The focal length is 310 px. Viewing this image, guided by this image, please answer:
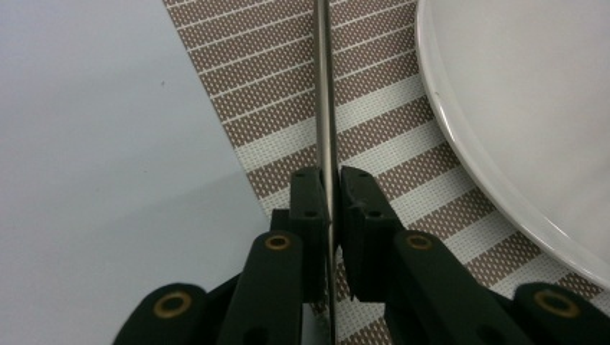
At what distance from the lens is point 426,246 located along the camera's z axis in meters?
0.068

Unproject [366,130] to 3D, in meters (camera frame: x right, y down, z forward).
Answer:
(0.026, -0.018, 0.133)

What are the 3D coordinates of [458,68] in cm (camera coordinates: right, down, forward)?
(6.8, -4.7, 13.8)

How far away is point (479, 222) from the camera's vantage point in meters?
0.125

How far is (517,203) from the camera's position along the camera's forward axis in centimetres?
11.2

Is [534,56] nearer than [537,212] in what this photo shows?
No

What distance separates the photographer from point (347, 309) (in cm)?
10.2

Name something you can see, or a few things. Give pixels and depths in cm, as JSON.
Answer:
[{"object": "small plate", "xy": [518, 108], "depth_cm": 13.8}, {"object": "striped mat", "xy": [259, 108], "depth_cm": 13.0}]

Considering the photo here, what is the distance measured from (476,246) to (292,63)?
0.108 metres

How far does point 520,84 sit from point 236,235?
0.142 metres

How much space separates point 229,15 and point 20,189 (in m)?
0.109

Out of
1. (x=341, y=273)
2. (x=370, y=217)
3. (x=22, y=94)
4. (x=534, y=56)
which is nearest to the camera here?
(x=370, y=217)

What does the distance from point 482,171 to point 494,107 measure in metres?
0.042

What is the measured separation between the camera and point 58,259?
0.105m

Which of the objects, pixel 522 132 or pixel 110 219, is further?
pixel 522 132

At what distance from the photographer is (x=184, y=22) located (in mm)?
141

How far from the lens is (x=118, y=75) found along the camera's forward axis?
129mm

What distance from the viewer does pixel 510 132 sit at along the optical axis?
0.133 meters
